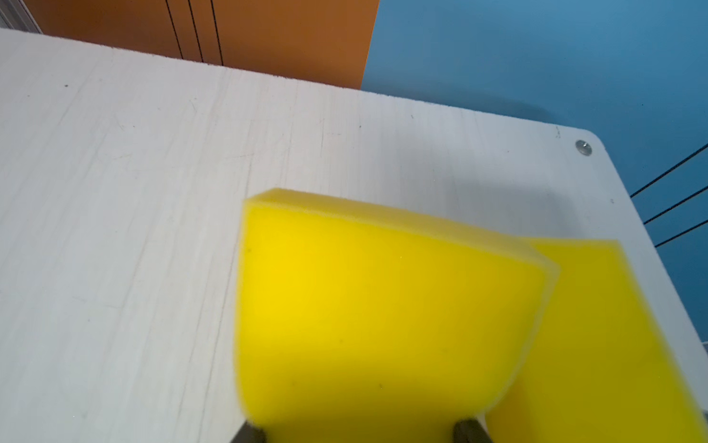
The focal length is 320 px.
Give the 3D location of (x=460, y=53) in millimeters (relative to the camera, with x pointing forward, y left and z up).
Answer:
(308, -103, 150)

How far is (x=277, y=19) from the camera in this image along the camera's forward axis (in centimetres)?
37.5

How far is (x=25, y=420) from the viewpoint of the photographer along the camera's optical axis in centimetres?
10.1

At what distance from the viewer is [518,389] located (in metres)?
0.102

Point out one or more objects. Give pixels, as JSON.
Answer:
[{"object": "yellow sponge", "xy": [380, 306]}]

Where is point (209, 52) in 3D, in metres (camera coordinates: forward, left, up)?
(0.460, 0.198, 0.217)

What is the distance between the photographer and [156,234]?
138 mm

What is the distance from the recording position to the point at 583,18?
0.817 ft

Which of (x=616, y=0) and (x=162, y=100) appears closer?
(x=162, y=100)

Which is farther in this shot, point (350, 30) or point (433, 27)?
point (350, 30)

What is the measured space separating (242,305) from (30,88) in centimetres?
17.6

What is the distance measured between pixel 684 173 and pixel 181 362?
0.428m

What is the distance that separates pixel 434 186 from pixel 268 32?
322mm

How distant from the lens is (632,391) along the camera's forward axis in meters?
0.107

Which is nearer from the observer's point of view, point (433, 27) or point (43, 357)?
point (43, 357)

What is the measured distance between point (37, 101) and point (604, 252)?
0.887ft

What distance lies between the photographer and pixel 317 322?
0.073 m

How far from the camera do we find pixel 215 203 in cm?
15.0
